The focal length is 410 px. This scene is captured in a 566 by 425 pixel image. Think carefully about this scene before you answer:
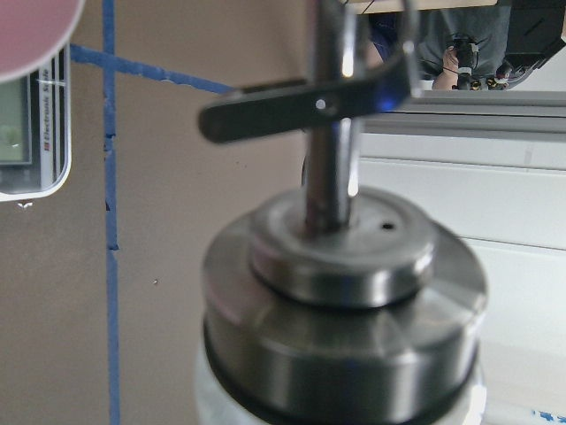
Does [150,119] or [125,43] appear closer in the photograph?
[125,43]

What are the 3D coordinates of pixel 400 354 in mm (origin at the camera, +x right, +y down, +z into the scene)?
(31, 39, 110)

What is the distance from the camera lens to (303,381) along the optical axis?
11.0 cm

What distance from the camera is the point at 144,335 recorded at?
337 millimetres

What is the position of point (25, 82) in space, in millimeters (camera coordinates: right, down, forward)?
(-127, -63, 200)

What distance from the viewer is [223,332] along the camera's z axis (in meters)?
0.122

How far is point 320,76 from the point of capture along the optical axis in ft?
0.379

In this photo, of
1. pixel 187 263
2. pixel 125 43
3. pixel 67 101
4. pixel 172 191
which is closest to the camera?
pixel 67 101

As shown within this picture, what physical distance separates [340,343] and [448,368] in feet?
0.118

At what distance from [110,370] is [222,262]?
0.220m

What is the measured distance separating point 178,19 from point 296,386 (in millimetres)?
314

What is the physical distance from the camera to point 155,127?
1.056ft

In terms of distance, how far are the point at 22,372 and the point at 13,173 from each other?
0.396 ft

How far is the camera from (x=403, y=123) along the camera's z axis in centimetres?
56.1

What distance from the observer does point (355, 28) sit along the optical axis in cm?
11.2

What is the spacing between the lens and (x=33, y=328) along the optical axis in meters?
0.241

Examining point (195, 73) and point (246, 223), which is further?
point (195, 73)

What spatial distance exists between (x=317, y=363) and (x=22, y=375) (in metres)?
0.214

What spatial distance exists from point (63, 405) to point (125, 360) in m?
0.057

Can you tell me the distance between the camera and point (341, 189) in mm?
127

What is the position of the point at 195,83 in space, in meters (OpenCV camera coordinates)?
(-0.079, -0.113, 0.364)

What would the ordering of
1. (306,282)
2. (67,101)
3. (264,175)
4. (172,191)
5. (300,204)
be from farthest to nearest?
(264,175) > (172,191) > (67,101) > (300,204) > (306,282)

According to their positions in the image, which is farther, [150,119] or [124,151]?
[150,119]
